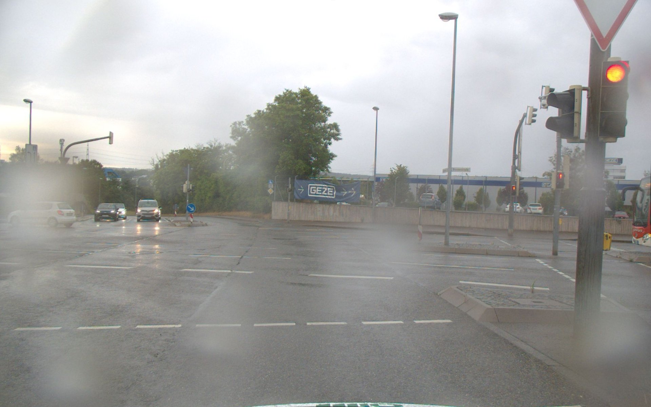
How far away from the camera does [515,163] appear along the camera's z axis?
31418 mm

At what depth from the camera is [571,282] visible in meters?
11.7

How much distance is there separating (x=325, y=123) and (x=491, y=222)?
2340 centimetres

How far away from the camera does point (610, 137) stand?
6141 mm

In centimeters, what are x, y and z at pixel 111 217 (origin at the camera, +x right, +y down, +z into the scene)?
(-1867, 143, 4653)

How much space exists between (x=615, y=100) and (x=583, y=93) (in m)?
0.34

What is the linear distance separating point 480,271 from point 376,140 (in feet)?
88.3

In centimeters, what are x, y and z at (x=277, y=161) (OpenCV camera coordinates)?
(-503, -352, 5169)

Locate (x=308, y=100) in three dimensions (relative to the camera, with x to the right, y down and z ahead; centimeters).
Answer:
(-194, -839, 4822)

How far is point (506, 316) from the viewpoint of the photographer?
721cm

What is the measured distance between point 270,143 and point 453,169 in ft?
109

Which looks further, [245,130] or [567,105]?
[245,130]

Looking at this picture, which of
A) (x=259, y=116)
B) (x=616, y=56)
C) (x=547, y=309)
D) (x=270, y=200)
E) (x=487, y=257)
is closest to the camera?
(x=616, y=56)

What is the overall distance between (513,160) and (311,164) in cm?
2605

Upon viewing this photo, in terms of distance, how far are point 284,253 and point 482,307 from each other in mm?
10063

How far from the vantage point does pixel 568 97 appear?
6.37 m

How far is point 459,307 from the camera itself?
8088 millimetres

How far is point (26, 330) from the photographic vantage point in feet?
21.6

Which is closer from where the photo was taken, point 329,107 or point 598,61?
point 598,61

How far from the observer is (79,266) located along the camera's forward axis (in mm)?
13066

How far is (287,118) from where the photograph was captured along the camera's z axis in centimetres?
4679

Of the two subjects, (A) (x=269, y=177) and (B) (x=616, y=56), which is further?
(A) (x=269, y=177)

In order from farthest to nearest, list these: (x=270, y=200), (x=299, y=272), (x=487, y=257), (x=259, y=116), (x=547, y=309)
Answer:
(x=259, y=116) > (x=270, y=200) > (x=487, y=257) > (x=299, y=272) > (x=547, y=309)
